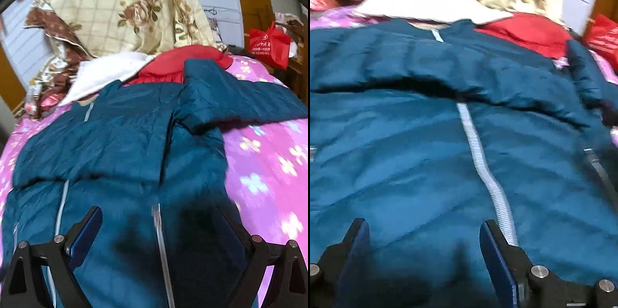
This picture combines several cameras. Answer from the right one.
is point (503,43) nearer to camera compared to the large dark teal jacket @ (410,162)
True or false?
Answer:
False
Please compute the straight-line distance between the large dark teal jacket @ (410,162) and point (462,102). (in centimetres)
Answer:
13.6 centimetres
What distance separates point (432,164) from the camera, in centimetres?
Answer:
21.7 centimetres
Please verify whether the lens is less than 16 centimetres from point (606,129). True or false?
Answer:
False
